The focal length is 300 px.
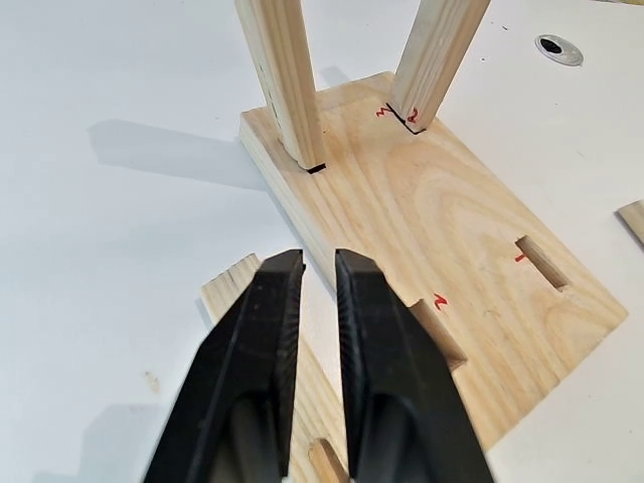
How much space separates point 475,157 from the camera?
0.727 ft

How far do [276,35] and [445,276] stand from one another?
0.476 feet

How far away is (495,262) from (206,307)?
0.170 meters

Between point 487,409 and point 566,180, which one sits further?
point 566,180

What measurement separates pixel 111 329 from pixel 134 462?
6.6 cm

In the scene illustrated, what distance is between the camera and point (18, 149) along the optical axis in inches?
8.24

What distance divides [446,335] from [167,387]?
0.145m

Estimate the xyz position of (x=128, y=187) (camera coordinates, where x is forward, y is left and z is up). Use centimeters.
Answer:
(20.6, 13.0, 4.3)

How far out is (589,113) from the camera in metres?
0.306

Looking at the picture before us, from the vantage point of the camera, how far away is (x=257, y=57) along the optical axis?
144mm

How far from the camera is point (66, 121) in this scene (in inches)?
8.85

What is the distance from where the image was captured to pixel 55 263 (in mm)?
177

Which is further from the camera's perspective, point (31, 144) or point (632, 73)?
point (632, 73)

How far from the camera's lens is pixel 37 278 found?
17.2 centimetres

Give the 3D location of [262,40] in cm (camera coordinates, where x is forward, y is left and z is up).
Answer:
(12.8, 2.5, 8.8)

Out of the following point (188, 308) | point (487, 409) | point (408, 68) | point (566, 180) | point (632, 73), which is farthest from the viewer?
point (632, 73)

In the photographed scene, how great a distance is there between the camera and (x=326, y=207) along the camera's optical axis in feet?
0.614

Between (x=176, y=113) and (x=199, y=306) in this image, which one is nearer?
(x=199, y=306)

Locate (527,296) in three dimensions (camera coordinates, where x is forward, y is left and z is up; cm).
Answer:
(17.4, -11.7, -2.6)

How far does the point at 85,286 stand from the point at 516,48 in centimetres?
46.6

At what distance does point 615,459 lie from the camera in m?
0.164

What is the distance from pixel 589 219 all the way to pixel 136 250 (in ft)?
1.081

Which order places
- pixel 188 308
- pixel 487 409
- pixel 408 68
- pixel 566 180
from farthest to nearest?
pixel 566 180 → pixel 408 68 → pixel 188 308 → pixel 487 409
